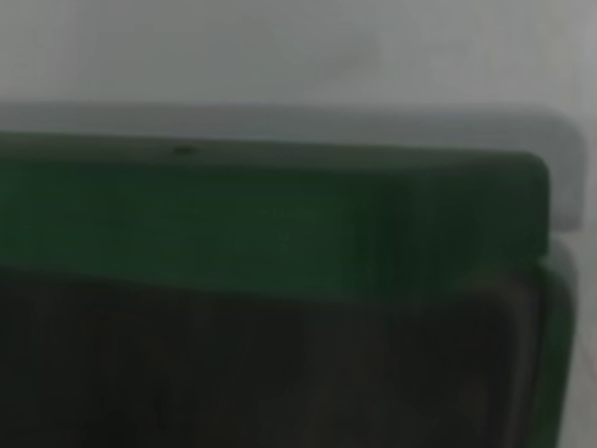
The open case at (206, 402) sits 242 mm from the camera.
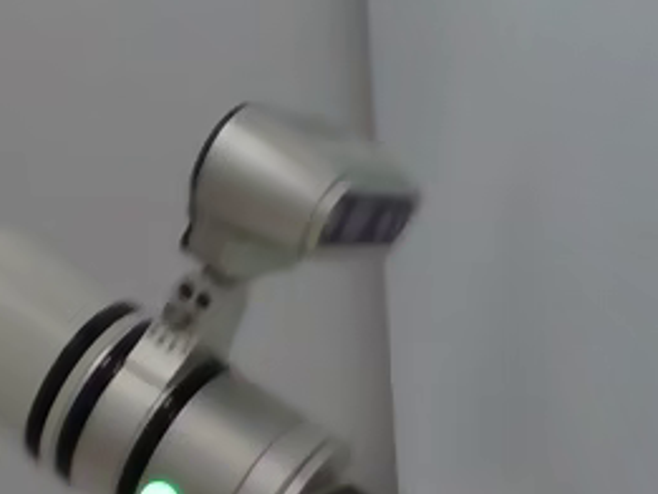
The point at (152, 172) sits 887 mm from the camera.
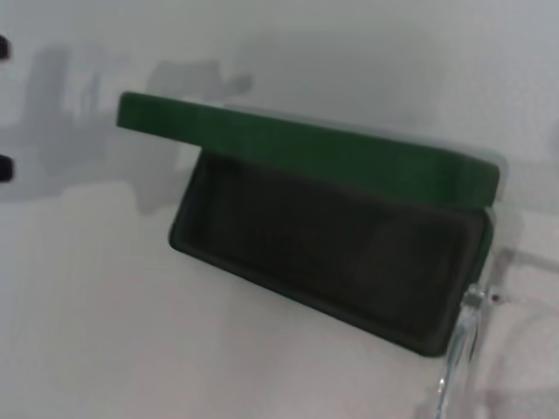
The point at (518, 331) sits 208 mm from the camera.
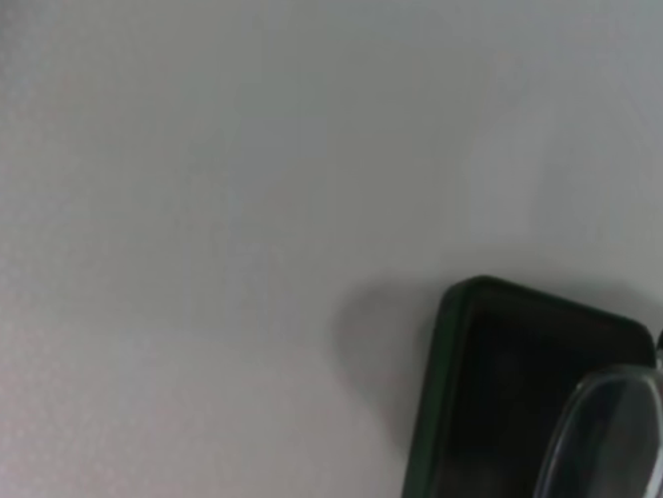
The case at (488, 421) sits 226 mm from the camera.
